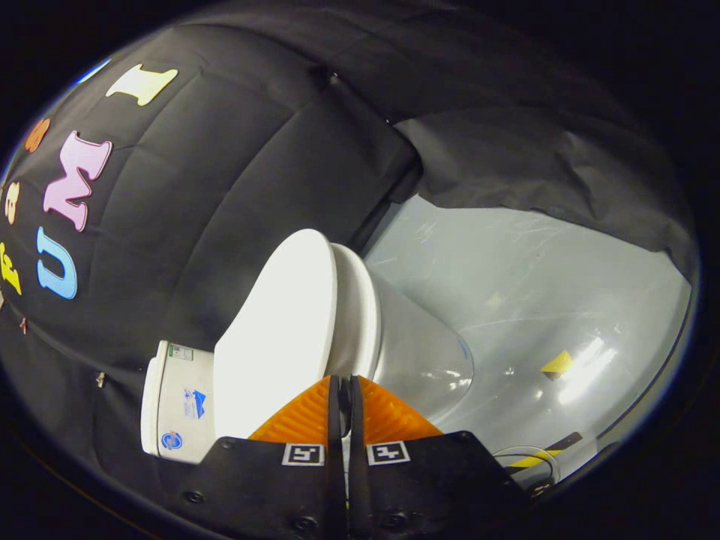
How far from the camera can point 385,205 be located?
1.084 m

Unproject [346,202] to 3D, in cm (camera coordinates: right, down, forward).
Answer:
(-5.2, -30.6, 91.7)

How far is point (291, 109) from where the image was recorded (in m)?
0.595

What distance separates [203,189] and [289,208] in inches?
12.76

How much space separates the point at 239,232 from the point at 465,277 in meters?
0.778

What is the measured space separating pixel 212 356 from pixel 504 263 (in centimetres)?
89.3

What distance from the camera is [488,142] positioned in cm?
55.8

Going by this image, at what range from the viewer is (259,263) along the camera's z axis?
0.875 m

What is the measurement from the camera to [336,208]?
3.000ft

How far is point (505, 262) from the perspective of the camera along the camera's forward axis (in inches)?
24.95

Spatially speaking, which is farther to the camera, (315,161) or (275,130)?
(315,161)

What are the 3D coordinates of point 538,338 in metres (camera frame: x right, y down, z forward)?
(0.451, 0.190, 0.451)

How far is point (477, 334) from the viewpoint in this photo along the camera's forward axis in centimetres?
58.9

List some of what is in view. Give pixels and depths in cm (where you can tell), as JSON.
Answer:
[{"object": "tank", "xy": [179, 406], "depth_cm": 32.1}, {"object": "bowl", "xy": [419, 357]}, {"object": "black-and-yellow striped strip", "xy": [547, 453]}, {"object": "seat", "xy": [361, 311]}]

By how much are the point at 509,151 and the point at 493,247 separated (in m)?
0.360

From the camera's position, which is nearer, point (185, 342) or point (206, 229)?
point (206, 229)

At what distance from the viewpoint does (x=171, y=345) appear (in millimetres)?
461

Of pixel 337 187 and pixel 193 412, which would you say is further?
pixel 337 187
